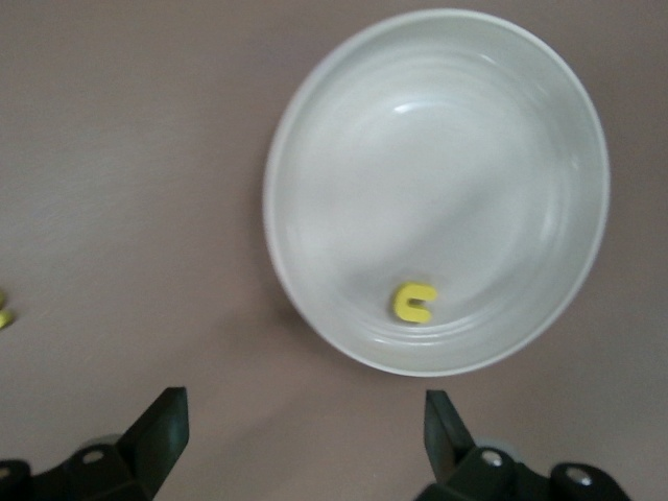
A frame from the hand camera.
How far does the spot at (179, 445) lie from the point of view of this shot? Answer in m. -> 0.140
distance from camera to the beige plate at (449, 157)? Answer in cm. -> 23.8
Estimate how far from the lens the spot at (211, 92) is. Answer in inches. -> 8.5
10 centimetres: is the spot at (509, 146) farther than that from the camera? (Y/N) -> Y
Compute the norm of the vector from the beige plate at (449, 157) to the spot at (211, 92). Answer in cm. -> 13.9
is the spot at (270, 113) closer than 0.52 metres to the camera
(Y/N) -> Y
